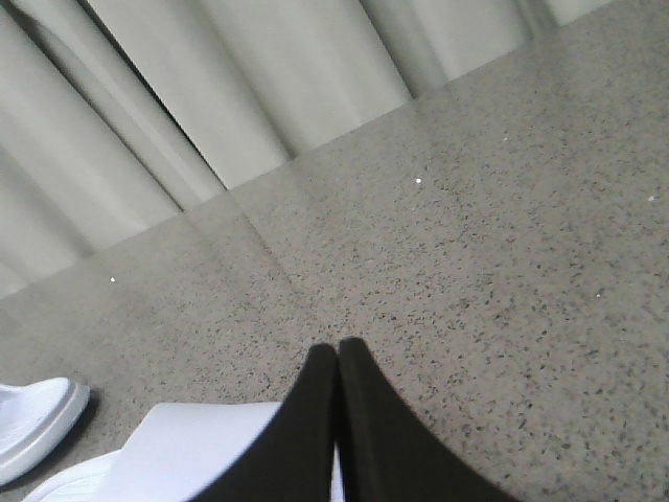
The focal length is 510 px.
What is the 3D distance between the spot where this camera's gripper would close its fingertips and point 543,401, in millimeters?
127

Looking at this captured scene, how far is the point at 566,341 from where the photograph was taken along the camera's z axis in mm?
226

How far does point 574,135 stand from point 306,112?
0.340 metres

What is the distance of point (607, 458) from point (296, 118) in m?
0.516

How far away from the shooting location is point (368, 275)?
34.4 centimetres

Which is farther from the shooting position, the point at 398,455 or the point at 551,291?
the point at 551,291

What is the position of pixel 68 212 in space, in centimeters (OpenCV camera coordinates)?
(-37.8, -3.8, 72.2)

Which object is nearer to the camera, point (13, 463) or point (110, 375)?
point (13, 463)

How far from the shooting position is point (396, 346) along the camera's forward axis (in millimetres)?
276

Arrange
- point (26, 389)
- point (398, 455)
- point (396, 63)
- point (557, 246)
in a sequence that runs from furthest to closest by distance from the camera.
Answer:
point (396, 63) → point (26, 389) → point (557, 246) → point (398, 455)

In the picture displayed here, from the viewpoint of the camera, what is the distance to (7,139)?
66.5 cm

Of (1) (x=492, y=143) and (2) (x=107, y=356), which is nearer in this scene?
(1) (x=492, y=143)

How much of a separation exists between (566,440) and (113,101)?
0.610 meters

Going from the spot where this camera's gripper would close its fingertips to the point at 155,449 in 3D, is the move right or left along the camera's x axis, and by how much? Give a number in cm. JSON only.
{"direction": "left", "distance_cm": 7.7}

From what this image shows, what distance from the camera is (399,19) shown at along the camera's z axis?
0.549 metres

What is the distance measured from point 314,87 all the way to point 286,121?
0.182 ft

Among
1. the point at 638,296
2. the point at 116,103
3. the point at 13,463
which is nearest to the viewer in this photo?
the point at 638,296

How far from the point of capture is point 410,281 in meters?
0.316

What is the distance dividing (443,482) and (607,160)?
0.301m

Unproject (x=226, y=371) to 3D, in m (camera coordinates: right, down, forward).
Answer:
(-0.074, 0.087, 0.339)

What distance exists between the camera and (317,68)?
0.585 m

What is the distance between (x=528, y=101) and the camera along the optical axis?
43.0 cm

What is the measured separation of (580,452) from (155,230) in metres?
0.610

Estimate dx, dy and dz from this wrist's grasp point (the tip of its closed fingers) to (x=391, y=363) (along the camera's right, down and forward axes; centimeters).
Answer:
(2.7, 3.3, 15.1)

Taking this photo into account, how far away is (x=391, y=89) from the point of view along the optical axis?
0.585 metres

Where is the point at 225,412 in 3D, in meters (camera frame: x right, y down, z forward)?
(-0.051, 0.078, 0.233)

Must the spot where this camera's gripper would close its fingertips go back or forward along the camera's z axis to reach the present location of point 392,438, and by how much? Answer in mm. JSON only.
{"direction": "back", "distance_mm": 42}
